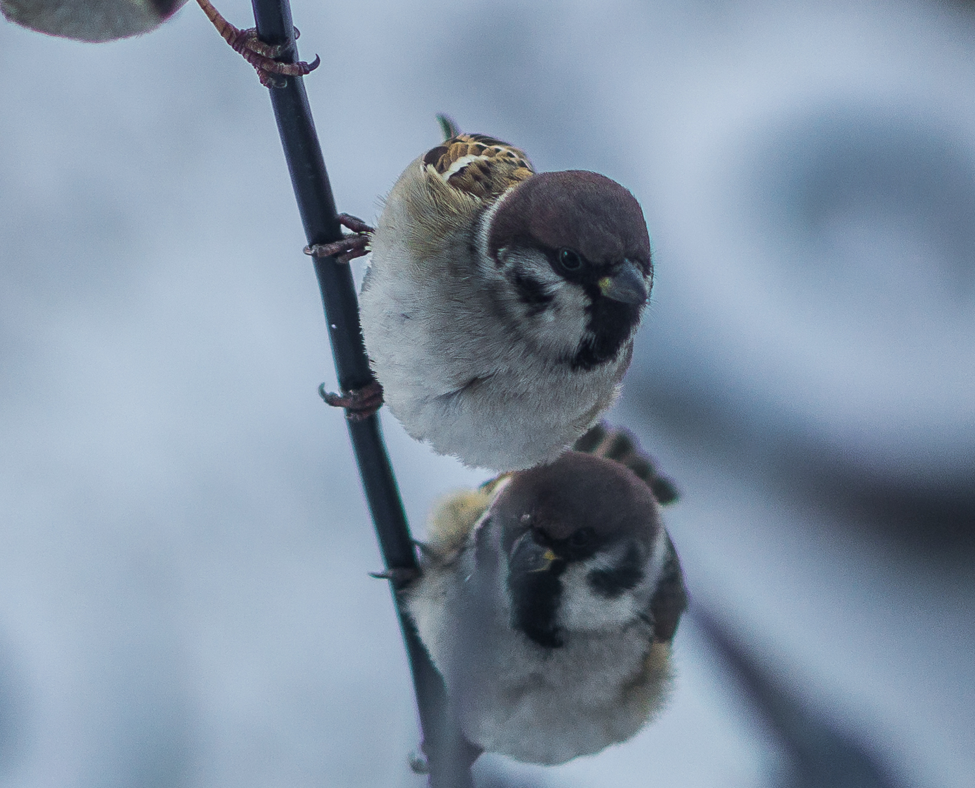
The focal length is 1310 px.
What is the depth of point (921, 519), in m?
0.355
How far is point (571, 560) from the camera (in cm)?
25.6
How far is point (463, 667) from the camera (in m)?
0.257
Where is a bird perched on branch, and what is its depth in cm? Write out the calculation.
Position in the image: (502, 300)
Edge pixels: (496, 140), (502, 467)
Size in the image = sqrt((502 - 496)^2 + (467 - 140)^2) = 327 px
Actual size: about 6.3 cm
Distance from the camera = focal length * actual size / size in the image = 1310 * 6.3 / 327 = 25.2 cm
